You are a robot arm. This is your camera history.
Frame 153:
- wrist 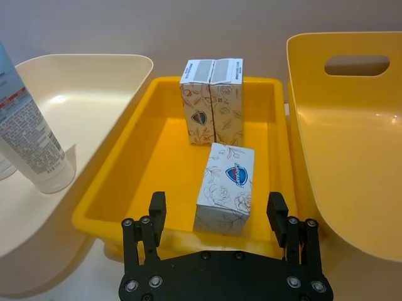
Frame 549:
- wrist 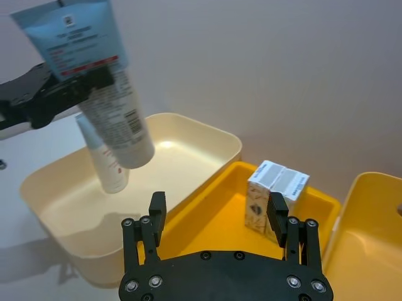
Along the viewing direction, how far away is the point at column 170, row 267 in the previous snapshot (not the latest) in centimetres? About 11.5 cm
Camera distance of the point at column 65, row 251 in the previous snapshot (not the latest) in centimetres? About 22.6 cm
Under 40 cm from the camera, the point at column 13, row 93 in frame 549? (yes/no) Yes
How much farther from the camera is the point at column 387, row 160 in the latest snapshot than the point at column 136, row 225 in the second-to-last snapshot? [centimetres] 19.3 cm
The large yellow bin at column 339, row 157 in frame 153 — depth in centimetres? About 32.2 cm
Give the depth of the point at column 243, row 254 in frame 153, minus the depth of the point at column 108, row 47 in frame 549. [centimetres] -9.6 cm
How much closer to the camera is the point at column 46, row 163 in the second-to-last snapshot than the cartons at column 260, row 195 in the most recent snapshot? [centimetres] 6.7 cm
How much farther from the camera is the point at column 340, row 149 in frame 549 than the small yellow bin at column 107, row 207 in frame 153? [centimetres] 14.0 cm
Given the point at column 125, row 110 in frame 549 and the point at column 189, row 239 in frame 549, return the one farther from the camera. The point at column 189, row 239 in frame 549
